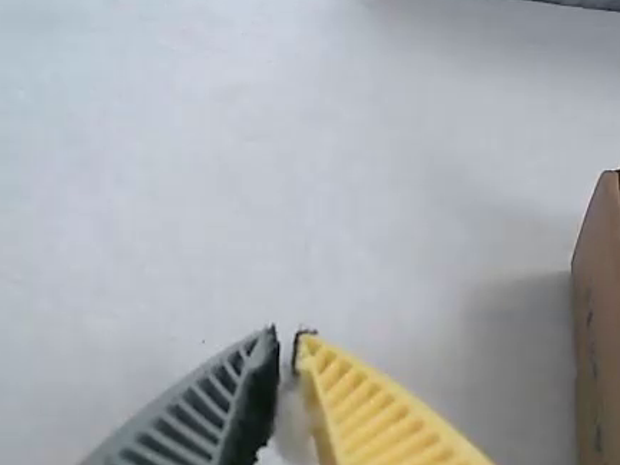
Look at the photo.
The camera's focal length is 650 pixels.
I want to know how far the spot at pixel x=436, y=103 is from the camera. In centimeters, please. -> 41.5 cm from the camera.
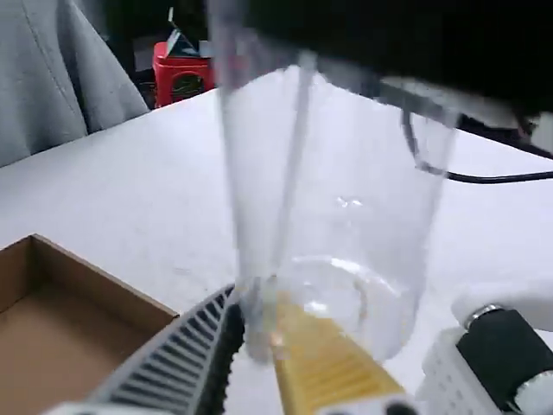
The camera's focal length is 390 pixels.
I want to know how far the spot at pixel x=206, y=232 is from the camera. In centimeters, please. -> 41.5 cm from the camera.
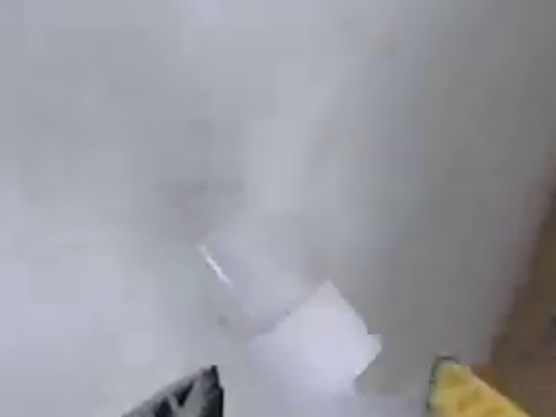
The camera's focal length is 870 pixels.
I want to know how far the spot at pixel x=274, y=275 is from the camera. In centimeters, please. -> 17.7 cm from the camera.
